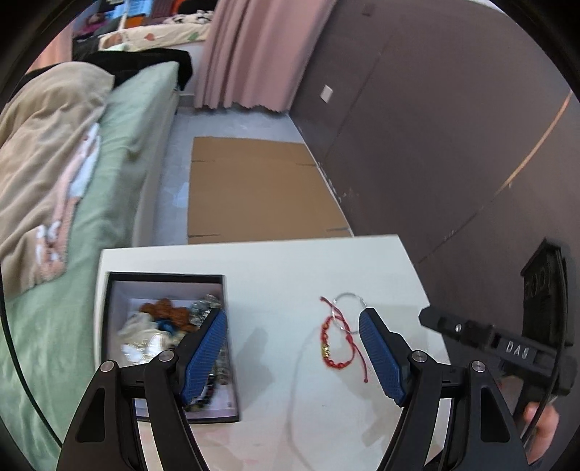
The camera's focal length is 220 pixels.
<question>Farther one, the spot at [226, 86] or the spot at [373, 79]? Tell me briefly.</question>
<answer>The spot at [226, 86] is further away.</answer>
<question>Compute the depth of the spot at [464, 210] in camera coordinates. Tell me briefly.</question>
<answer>Roughly 0.485 meters from the viewpoint.</answer>
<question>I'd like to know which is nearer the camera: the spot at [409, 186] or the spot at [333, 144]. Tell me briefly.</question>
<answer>Closer: the spot at [409, 186]</answer>
